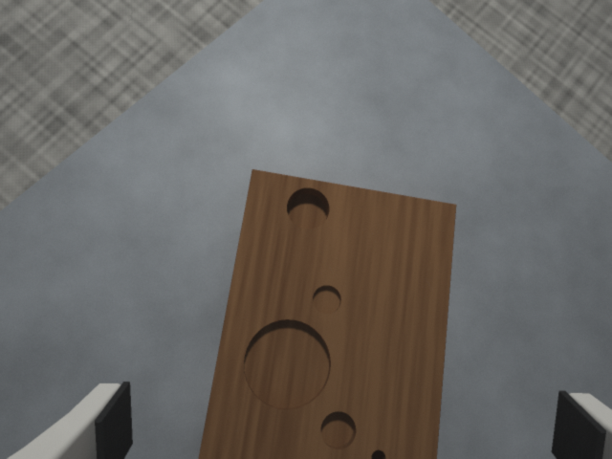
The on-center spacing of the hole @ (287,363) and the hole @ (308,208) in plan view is 9.2 cm.
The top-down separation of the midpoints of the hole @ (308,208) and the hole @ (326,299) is 5.6 cm.
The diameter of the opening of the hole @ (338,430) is 2.0 cm.
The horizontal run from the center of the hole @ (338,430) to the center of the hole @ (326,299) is 7.2 cm.
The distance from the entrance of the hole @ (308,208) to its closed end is 1.2 cm.
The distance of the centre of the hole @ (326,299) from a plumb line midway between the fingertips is 4.7 cm.
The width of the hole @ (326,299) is 1.7 cm.
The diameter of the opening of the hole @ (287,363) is 4.9 cm.
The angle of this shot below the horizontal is 76 deg.
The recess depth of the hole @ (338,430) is 0.8 cm.
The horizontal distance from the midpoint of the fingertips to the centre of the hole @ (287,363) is 0.7 cm.
